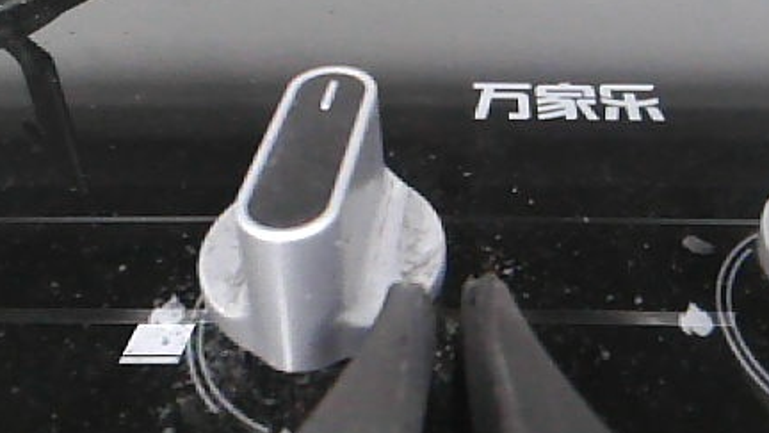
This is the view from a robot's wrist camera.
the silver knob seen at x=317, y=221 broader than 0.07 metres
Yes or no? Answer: No
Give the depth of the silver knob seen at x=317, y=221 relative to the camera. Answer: About 0.126 metres
